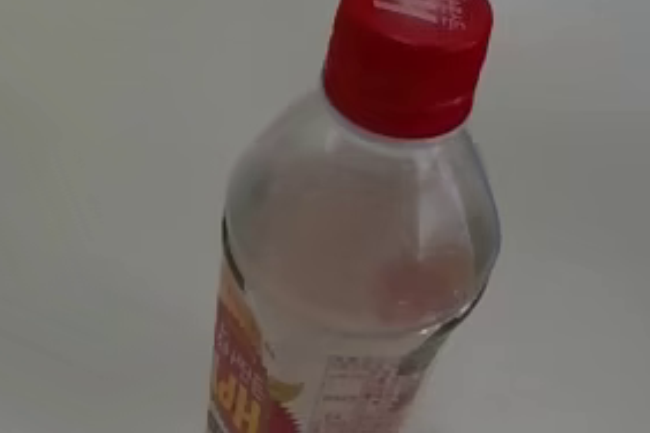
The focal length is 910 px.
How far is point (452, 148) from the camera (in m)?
0.195
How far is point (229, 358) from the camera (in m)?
0.253
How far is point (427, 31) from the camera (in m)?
0.168
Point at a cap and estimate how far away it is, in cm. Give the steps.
Position in the image: (409, 40)
Edge pixels: (333, 31), (483, 68)
Apparent span = √((483 - 333)² + (68 - 31)²) = 154 px
Actual span ≈ 3.0 cm
Depth = focal length · actual span / apparent span = 910 · 3.0 / 154 = 17.7 cm
